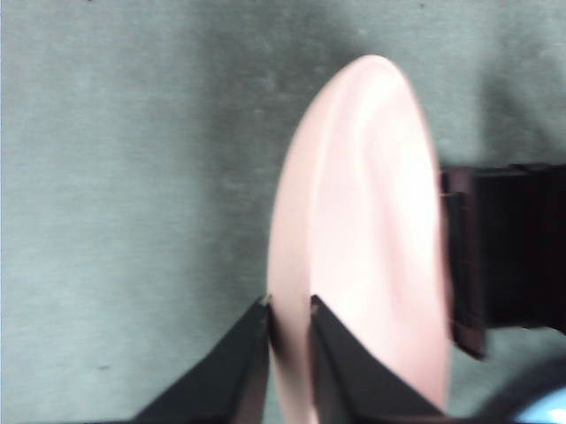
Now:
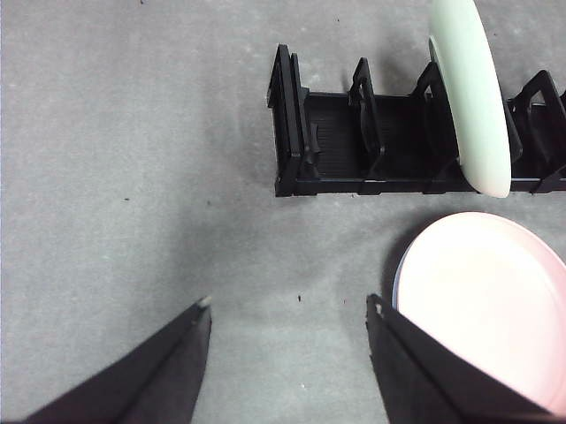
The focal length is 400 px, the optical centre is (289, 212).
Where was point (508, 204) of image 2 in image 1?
out of view
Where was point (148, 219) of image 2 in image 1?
[133, 395]
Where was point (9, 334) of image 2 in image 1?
out of view
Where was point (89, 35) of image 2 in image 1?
[17, 83]
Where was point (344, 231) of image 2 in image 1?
hidden
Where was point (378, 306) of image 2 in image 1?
on the gripper
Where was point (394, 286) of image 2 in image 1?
out of view
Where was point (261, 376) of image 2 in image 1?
out of view
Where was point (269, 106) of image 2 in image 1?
hidden
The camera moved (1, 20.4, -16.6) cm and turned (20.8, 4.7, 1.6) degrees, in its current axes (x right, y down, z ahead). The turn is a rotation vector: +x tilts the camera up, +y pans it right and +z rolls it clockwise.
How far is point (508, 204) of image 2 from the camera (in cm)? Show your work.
Match in image 1: out of view, so can't triangulate
Depth ≈ 44.7 cm
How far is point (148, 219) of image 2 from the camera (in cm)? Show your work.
Match in image 1: (133, 395)
Lens distortion: small
Corrected for the turn = (133, 395) rotated by (-20.8, -4.7, -1.6) degrees = (48, 640)
Parallax in y = 640 - 219 = 421 px
Pixels from centre = 640 - 212 = 428 px
Depth = (focal length · move down - pixels from centre · move ahead) / parallax = (400 · 20.4 - 428 · (-16.6)) / 421 = (8160 - (-7104.8)) / 421 = 15264.8 / 421 = 36.3 cm
